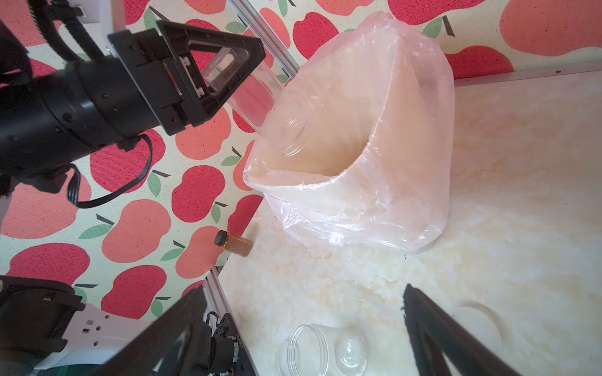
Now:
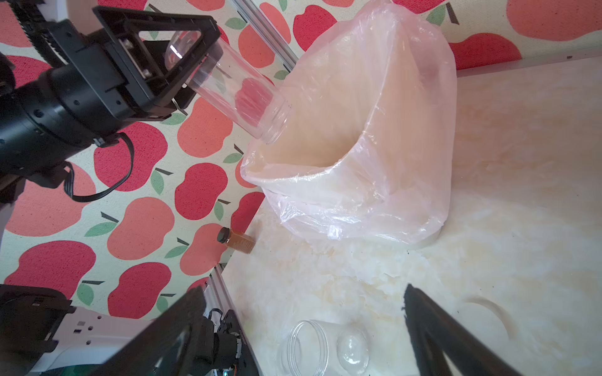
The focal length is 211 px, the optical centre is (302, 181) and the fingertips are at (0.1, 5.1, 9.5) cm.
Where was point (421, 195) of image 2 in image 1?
[421, 204]
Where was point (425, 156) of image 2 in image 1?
[425, 166]
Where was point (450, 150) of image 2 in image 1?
[448, 161]
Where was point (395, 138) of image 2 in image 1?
[397, 149]
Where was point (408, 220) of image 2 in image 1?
[408, 228]
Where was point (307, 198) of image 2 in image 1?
[310, 205]
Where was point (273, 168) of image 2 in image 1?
[276, 175]
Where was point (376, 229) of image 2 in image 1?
[377, 236]
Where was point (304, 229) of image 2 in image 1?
[306, 235]
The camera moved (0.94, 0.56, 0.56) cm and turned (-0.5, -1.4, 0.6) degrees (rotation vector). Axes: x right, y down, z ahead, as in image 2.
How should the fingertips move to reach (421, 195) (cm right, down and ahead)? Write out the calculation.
Same point in image 1: (421, 204)
Lens distortion: small
Corrected for the turn = (421, 204) rotated by (0.5, 1.4, -0.6) degrees = (428, 201)
Shift in x = 428 − 421 = 7 px, too small to triangulate
Estimated depth ≈ 18.6 cm
Right of the camera = (x − centre x) × depth / focal length = (421 − 302) × 18.6 / 211 = 10.5 cm
Down from the camera = (y − centre y) × depth / focal length = (195 − 181) × 18.6 / 211 = 1.2 cm
Offset = (right, down, depth) − fingertips = (10.5, 1.2, 18.6) − (0.1, 5.1, 9.5) = (10.4, -3.9, 9.1) cm
Between the fingers? no
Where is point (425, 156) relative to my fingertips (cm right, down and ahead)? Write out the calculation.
Same point in image 1: (425, 166)
Lens distortion: small
Corrected for the turn = (425, 166) rotated by (0.5, 1.4, -0.6) degrees = (432, 163)
Shift in x = 432 − 425 = 7 px, too small to triangulate
Estimated depth ≈ 19.4 cm
Right of the camera = (x − centre x) × depth / focal length = (425 − 302) × 19.4 / 211 = 11.3 cm
Down from the camera = (y − centre y) × depth / focal length = (156 − 181) × 19.4 / 211 = -2.3 cm
Offset = (right, down, depth) − fingertips = (11.3, -2.3, 19.4) − (0.1, 5.1, 9.5) = (11.2, -7.4, 9.9) cm
Between the fingers? no
